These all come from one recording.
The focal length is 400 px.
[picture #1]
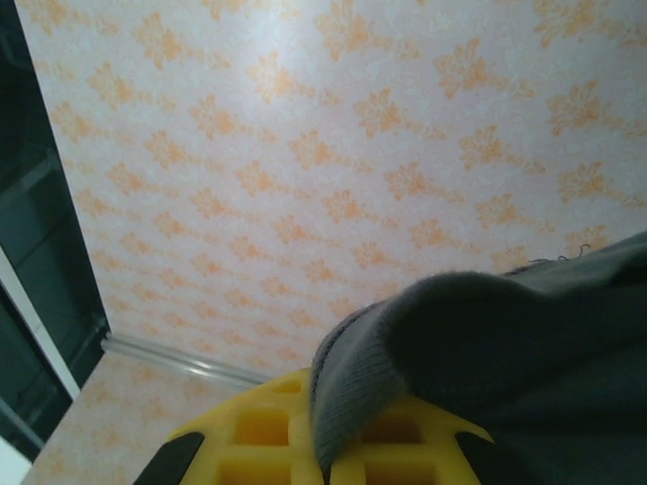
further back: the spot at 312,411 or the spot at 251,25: The spot at 251,25.
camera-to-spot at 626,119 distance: 15.2 inches.
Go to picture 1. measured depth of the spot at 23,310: 95.5 inches.
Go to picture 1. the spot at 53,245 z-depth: 121.5 inches.
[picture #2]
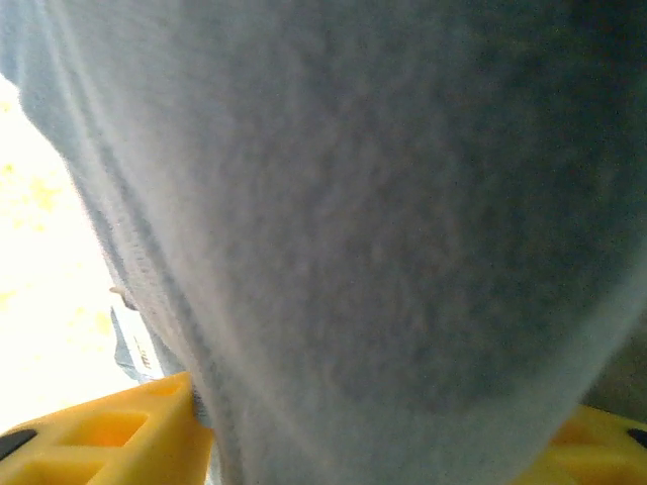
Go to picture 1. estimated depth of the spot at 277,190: 20.9 inches.
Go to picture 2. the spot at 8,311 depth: 13.2 inches.
